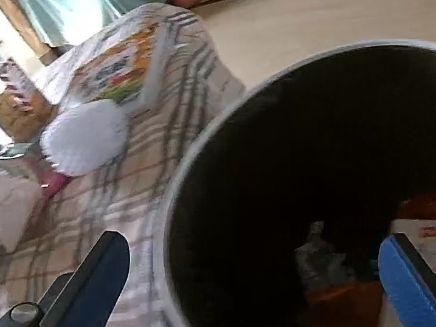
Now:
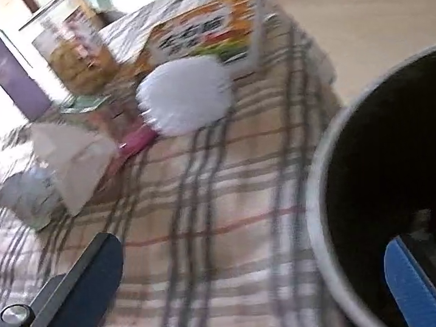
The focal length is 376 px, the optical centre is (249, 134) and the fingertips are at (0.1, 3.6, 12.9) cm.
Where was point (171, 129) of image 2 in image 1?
[73, 171]
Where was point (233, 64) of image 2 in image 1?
[129, 104]
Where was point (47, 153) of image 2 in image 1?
out of view
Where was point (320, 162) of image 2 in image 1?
[171, 193]
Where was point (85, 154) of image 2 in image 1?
[10, 198]
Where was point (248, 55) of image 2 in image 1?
[141, 94]
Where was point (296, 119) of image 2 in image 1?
[171, 152]
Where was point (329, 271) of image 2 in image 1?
[164, 291]
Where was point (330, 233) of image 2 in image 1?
[170, 259]
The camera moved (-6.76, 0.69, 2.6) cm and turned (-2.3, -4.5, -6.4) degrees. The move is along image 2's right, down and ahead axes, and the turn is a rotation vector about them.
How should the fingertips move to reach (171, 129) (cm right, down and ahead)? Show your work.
In image 1: (73, 171)
Lens distortion: too large to triangulate
Depth ≈ 27.7 cm
Right of the camera = (x − centre x) × depth ÷ focal length = (171 − 249) × 27.7 ÷ 376 = -5.7 cm
Down from the camera = (y − centre y) × depth ÷ focal length = (129 − 134) × 27.7 ÷ 376 = -0.4 cm
From the fingertips = (right, down, depth) − fingertips = (-5.7, -0.4, 27.7) − (0.1, 3.6, 12.9) = (-5.8, -4.0, 14.8) cm
Between the fingers? no
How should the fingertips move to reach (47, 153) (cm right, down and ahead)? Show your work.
In image 1: out of view, so can't triangulate
Depth ≈ 27.9 cm
Right of the camera ≈ -16.7 cm
Down from the camera ≈ 1.6 cm
From the fingertips = (right, down, depth) − fingertips = (-16.7, 1.6, 27.9) − (0.1, 3.6, 12.9) = (-16.8, -2.0, 15.0) cm
Between the fingers? no
